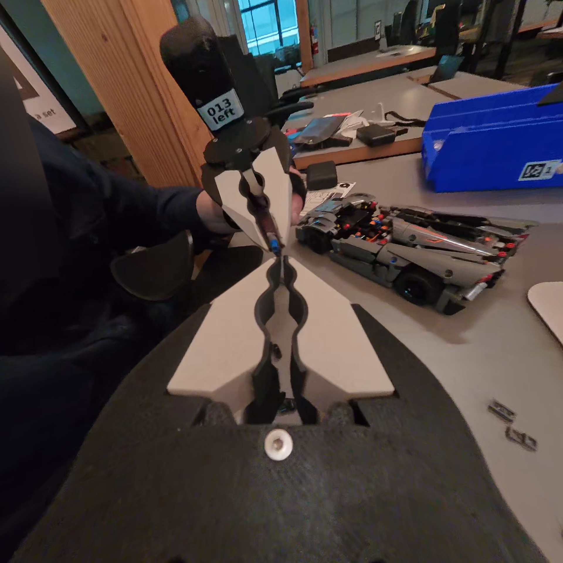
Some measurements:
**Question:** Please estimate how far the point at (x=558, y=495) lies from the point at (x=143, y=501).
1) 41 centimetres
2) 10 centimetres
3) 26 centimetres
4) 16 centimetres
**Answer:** 3) 26 centimetres

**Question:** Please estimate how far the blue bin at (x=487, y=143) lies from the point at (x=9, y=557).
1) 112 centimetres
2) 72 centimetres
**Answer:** 2) 72 centimetres

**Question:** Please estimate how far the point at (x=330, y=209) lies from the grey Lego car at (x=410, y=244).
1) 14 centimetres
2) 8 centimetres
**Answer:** 1) 14 centimetres

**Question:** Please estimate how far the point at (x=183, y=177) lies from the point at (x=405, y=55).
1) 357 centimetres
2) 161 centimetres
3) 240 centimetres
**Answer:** 2) 161 centimetres

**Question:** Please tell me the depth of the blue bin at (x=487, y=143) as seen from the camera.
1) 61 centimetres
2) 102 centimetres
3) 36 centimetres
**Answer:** 3) 36 centimetres

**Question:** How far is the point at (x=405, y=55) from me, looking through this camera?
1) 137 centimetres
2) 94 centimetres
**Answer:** 1) 137 centimetres

